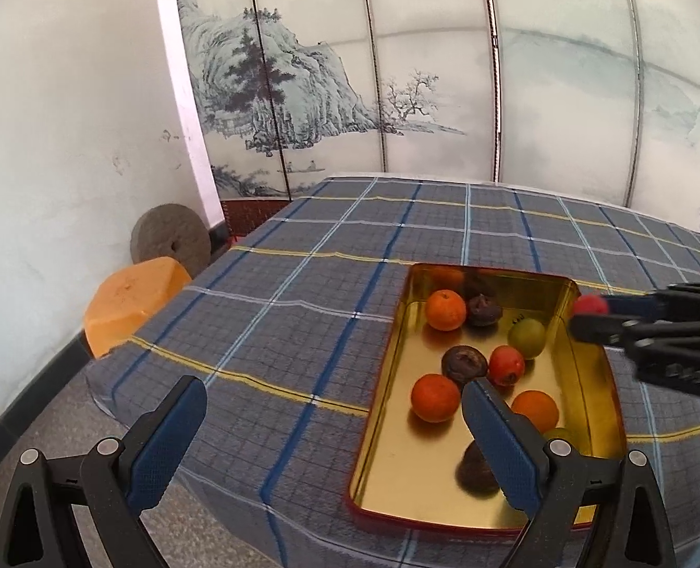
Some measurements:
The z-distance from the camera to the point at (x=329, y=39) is one hundred centimetres.
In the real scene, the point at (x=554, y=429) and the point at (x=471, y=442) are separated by six centimetres, point to point.
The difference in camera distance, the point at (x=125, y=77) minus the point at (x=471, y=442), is eighty-two centimetres.
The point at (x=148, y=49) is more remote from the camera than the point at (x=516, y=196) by forty-eight centimetres.
